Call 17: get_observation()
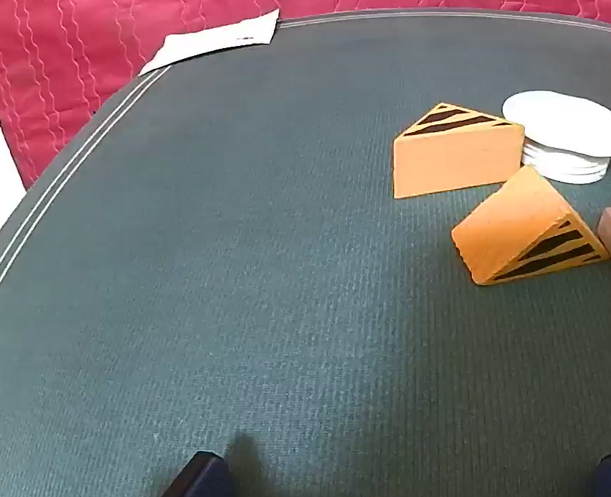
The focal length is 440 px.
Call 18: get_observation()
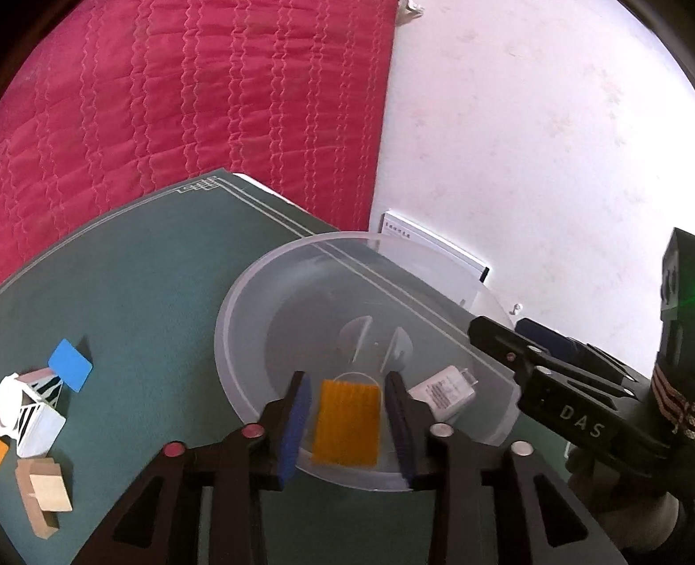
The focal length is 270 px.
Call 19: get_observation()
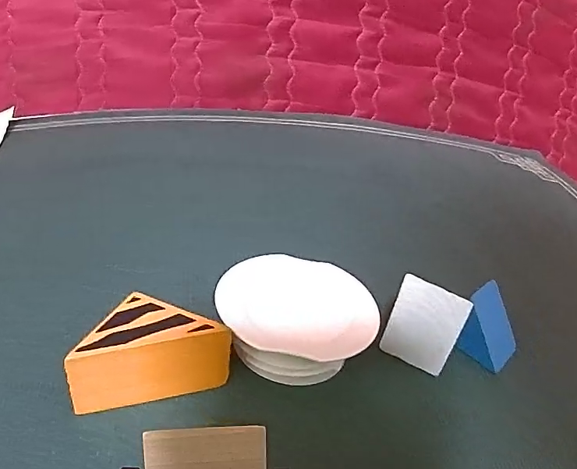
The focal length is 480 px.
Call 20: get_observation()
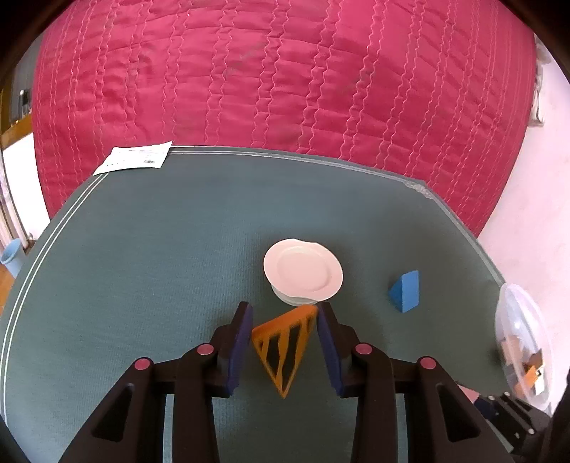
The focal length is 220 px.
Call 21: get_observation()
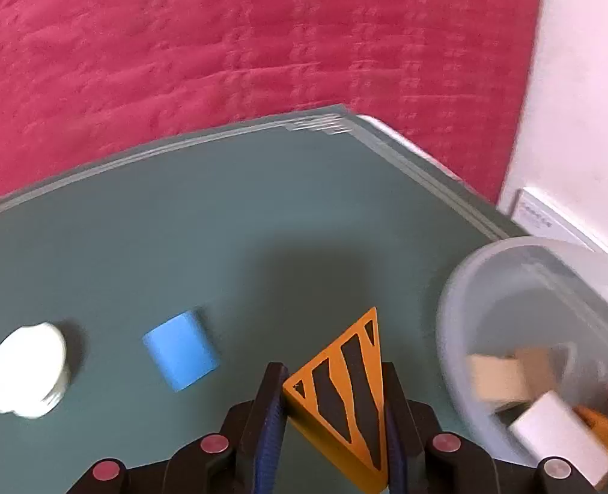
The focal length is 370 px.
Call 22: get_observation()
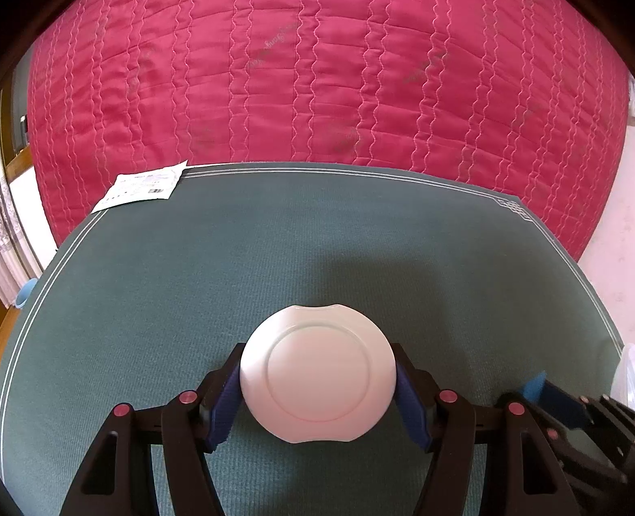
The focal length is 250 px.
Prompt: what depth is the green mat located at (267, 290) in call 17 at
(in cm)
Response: 15.9 cm

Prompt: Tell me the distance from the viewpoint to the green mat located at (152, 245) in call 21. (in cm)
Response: 29.4 cm

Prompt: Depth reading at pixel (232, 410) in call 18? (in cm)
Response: 15.1 cm

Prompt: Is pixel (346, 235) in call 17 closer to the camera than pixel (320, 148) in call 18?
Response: yes

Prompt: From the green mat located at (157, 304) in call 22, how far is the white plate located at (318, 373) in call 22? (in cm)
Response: 12.9 cm

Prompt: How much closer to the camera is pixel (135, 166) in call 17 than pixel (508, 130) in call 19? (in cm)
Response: 32.0 cm

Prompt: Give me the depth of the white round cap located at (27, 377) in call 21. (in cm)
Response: 16.4 cm

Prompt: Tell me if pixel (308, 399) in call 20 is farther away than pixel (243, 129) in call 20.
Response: no

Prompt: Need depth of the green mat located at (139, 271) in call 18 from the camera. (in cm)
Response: 24.0 cm

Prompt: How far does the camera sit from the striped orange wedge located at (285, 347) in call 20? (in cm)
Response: 10.5 cm

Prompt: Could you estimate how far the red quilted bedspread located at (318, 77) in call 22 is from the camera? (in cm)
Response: 30.4 cm

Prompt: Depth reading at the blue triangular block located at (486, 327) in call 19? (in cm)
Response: 20.8 cm

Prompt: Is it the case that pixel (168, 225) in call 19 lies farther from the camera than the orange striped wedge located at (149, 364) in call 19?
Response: yes

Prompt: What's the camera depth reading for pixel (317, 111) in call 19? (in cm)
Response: 53.7 cm

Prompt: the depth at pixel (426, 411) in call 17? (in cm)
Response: 11.2 cm

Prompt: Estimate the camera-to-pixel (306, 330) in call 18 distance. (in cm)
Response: 20.8 cm

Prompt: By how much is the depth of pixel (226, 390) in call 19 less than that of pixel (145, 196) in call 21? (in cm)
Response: 18.2 cm

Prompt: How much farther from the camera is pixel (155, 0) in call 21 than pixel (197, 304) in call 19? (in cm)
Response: 15.2 cm

